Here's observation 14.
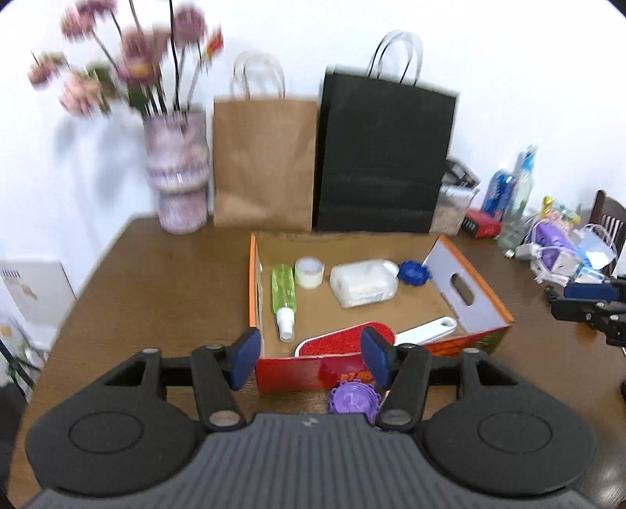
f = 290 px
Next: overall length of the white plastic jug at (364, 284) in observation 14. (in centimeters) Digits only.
10.2
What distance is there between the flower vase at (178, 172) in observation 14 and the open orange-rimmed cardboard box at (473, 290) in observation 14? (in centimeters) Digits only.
53.3
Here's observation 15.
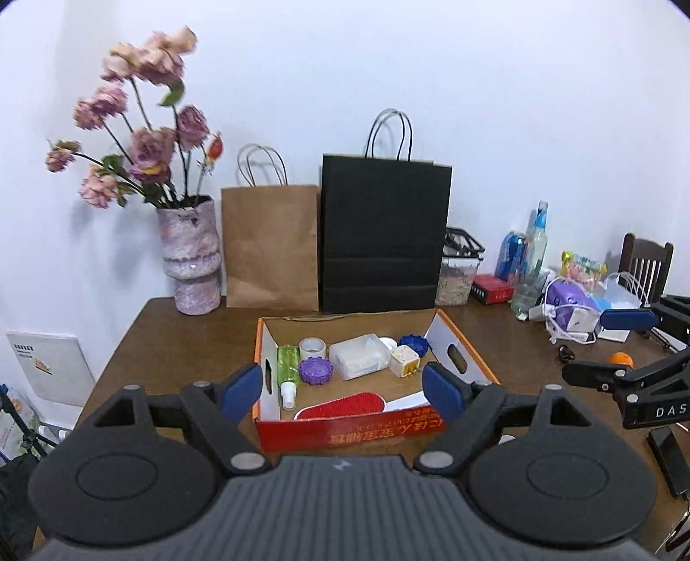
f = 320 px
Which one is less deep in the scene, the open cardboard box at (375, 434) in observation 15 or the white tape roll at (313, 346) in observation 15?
open cardboard box
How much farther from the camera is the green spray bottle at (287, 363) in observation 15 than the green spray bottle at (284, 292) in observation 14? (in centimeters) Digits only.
9.7
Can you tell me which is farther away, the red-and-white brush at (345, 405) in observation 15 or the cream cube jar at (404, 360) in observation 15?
cream cube jar
